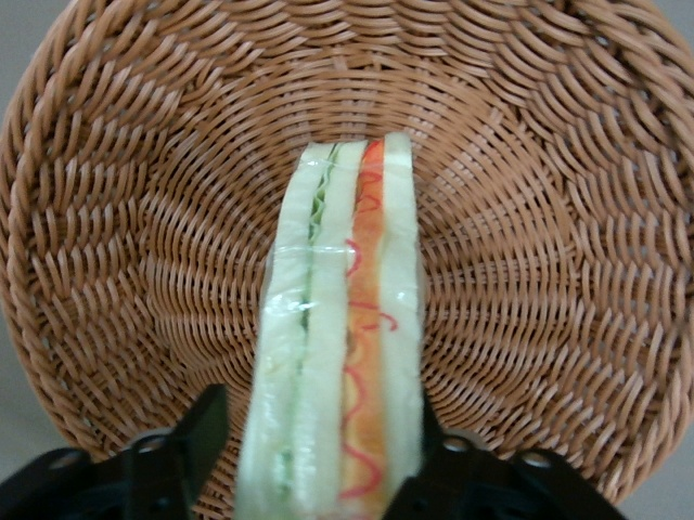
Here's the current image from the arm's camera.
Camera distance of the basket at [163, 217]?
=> 8.2 inches.
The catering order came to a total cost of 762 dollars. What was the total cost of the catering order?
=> 762 dollars.
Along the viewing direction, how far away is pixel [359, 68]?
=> 7.1 inches.
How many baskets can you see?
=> Just one.
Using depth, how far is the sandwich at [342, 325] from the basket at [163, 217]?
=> 5.1 inches.
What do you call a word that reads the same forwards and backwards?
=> A word that reads the same both ways is called a palindrome.
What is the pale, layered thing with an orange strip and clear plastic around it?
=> It looks like a wrapped sandwich.
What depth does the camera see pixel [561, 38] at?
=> 5.6 inches.
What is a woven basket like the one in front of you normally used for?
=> It is normally used for holding or carrying things such as food.
